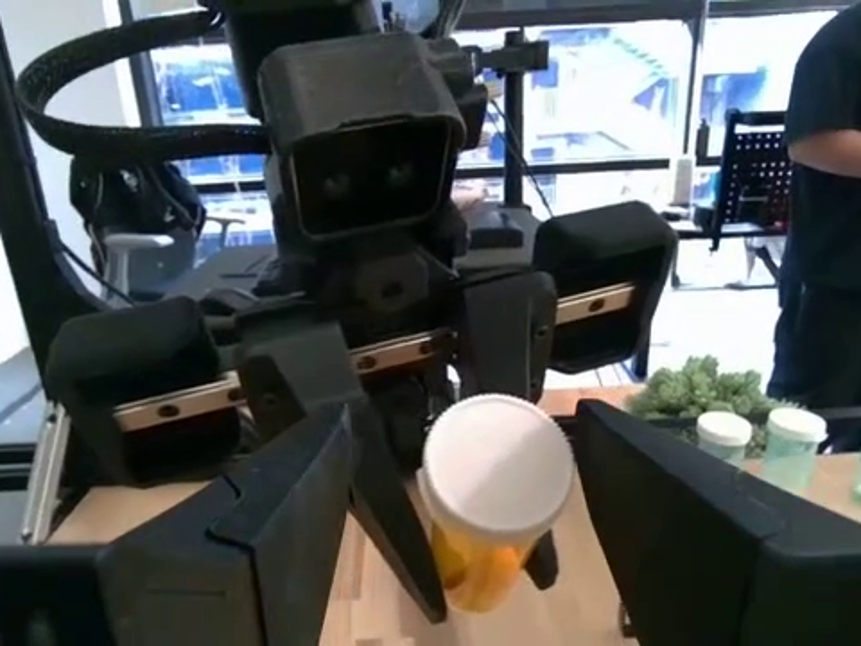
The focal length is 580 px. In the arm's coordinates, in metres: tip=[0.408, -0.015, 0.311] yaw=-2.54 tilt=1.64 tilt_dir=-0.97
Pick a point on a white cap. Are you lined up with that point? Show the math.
White cap: at (495, 483)
Going straight down, the gripper lands at: (473, 421)
Offset right in the picture ~ 0.004 m
Offset up in the picture ~ -0.007 m
Picture right, in the arm's axes = (cos(yaw), sin(yaw)) = (cos(-2.54), sin(-2.54)) = (-0.824, -0.566)
Picture up, in the arm's axes = (-sin(yaw), cos(yaw)) = (0.566, -0.824)
Move = offset right * picture right + offset up * picture up = 0.004 * (-0.824, -0.566) + (-0.007) * (0.566, -0.824) = (-0.007, 0.004) m
New position = tip + move = (0.408, -0.015) + (-0.007, 0.004) = (0.401, -0.011) m
Length of the move = sqrt((-0.007)**2 + 0.004**2) = 0.008 m
Lined up (within 0.02 m)? 0.008 < 0.02, so yes
